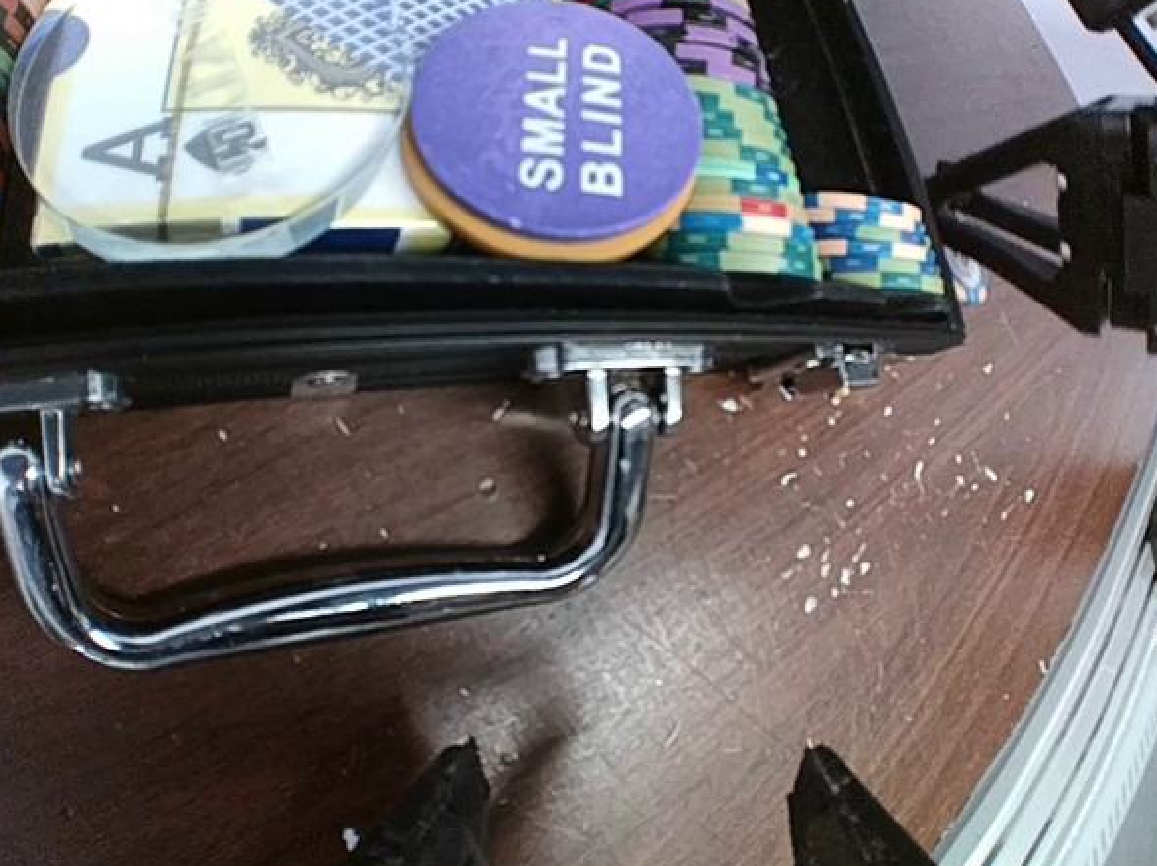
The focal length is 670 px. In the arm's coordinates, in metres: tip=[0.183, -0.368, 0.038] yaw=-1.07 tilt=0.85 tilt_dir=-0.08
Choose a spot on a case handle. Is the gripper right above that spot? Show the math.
Case handle: pixel (327, 600)
Where the gripper would land: (558, 745)
Error right in the image ≈ -0.046 m
Error up in the image ≈ 0.027 m
Image right, in the arm's axes = (cos(yaw), sin(yaw)) = (cos(-1.07), sin(-1.07)) = (0.480, -0.877)
Image up, in the arm's axes = (-sin(yaw), cos(yaw)) = (0.877, 0.480)
Move = error right × image right + error up × image up = -0.046 × (0.480, -0.877) + 0.027 × (0.877, 0.480) = (0.002, 0.053) m
New position = tip + move = (0.183, -0.368) + (0.002, 0.053) = (0.185, -0.315) m
Length of the move = √(0.002² + 0.053²) = 0.053 m
Lined up (within 0.02 m)? 0.053 ≥ 0.02, so no
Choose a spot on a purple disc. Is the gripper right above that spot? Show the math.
Purple disc: pixel (556, 121)
Where the gripper would land: (558, 745)
Error right in the image ≈ -0.024 m
Error up in the image ≈ 0.098 m
Image right, in the arm's axes = (cos(yaw), sin(yaw)) = (cos(-1.07), sin(-1.07)) = (0.480, -0.877)
Image up, in the arm's axes = (-sin(yaw), cos(yaw)) = (0.877, 0.480)
Move = error right × image right + error up × image up = -0.024 × (0.480, -0.877) + 0.098 × (0.877, 0.480) = (0.074, 0.068) m
New position = tip + move = (0.183, -0.368) + (0.074, 0.068) = (0.257, -0.300) m
Length of the move = √(0.074² + 0.068²) = 0.100 m
Lined up (within 0.02 m)? 0.100 ≥ 0.02, so no
